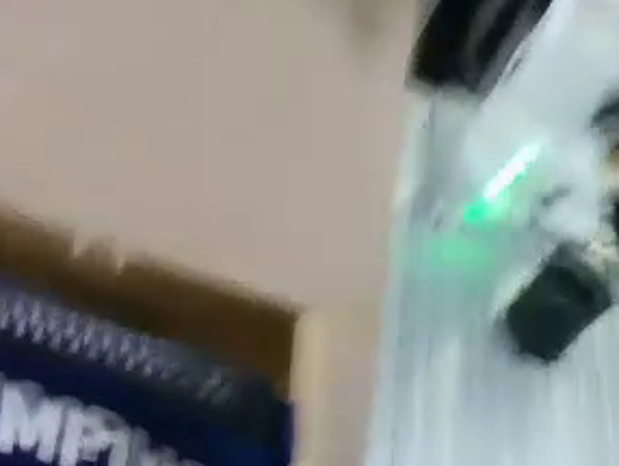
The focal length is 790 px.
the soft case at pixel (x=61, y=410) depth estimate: 34.0cm
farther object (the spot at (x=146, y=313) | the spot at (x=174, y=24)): the spot at (x=174, y=24)
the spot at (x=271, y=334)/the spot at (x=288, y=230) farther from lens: the spot at (x=288, y=230)
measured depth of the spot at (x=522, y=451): 69.0cm
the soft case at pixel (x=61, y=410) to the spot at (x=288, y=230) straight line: 26.6cm
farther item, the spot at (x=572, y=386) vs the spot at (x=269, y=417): the spot at (x=572, y=386)
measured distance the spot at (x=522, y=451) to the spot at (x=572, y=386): 11.3cm
